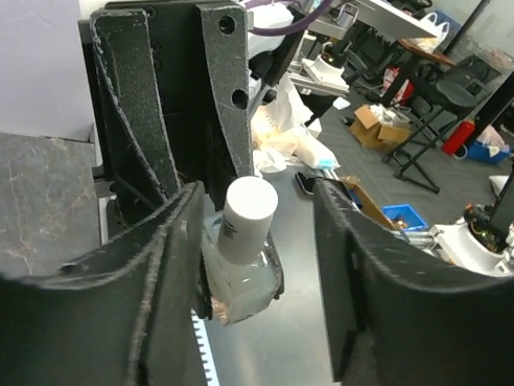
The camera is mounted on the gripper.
Could you tell me how far to the left or right the white cap @ (251, 203) is from the fingers? (in cm) Answer in JSON. Use signs: + is right. -> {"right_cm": -0.2}
Current distance from fingertips to the bottle @ (243, 274)? (in cm) Answer in JSON. -> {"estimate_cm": 3.0}
